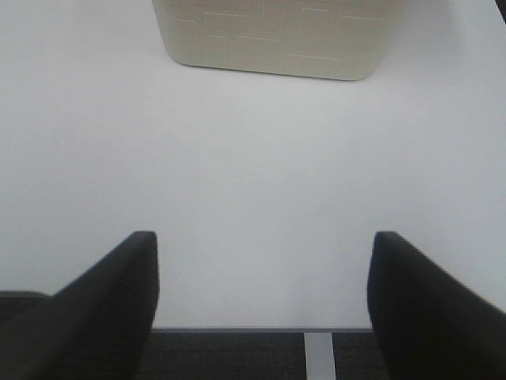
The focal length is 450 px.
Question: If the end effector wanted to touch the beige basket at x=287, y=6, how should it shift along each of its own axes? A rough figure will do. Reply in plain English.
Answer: My fingers reach the beige basket at x=287, y=6 once I move 2 centimetres to the right, 5 centimetres up and 29 centimetres forward.

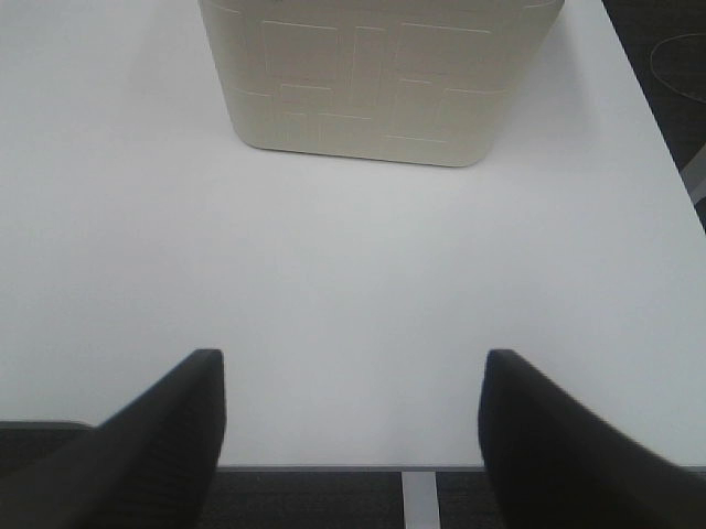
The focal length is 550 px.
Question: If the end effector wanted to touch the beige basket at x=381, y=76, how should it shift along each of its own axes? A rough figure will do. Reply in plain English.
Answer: My fingers reach the beige basket once I move 2 centimetres to the right, 5 centimetres up and 29 centimetres forward.

